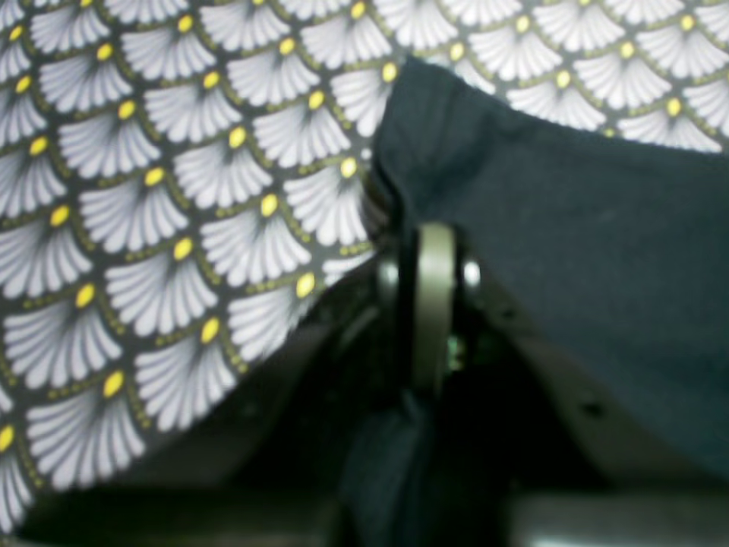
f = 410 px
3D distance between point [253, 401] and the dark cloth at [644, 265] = 4.6 inches.
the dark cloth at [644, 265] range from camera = 4.6 inches.
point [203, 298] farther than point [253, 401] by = 2.4 inches.
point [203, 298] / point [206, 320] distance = 0.3 inches.
